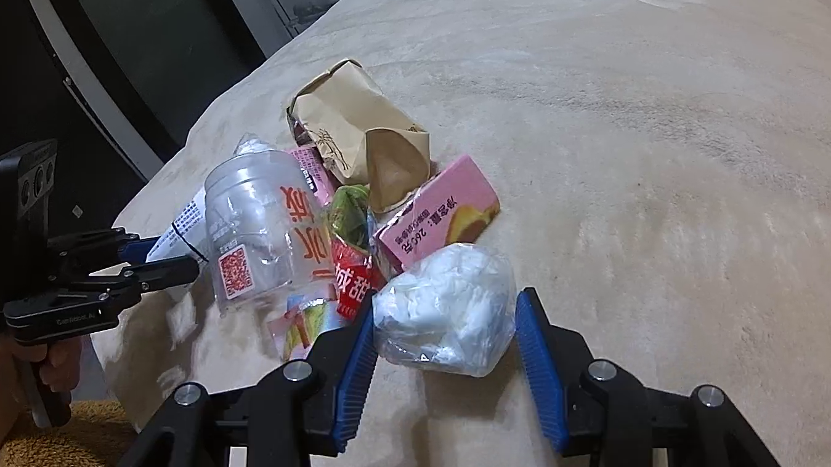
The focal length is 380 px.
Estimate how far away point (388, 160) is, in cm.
21.3
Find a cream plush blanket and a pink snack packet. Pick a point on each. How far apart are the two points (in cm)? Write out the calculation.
Cream plush blanket: at (698, 111), depth ≈ 18.8 cm
Pink snack packet: at (456, 206), depth ≈ 18.3 cm
Difference across the image ≈ 16.0 cm
Depth difference = 18.8 − 18.3 = 0.5 cm
Total distance = √(difference across the image² + depth difference²) = √(16.0² + 0.5²) = 16.0 cm
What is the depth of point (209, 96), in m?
1.37
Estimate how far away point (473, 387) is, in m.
0.15
